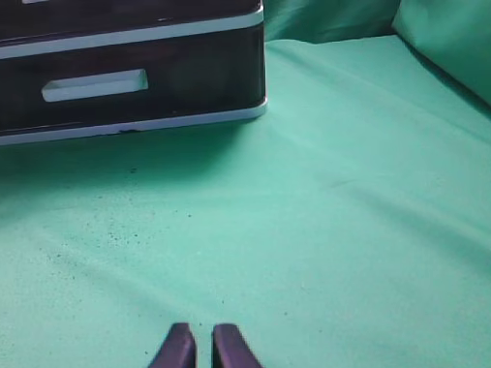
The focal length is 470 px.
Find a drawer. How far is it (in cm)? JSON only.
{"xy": [205, 73], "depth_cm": 46.6}
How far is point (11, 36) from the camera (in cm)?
45.5
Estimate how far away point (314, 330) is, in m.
0.269
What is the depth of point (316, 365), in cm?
25.2
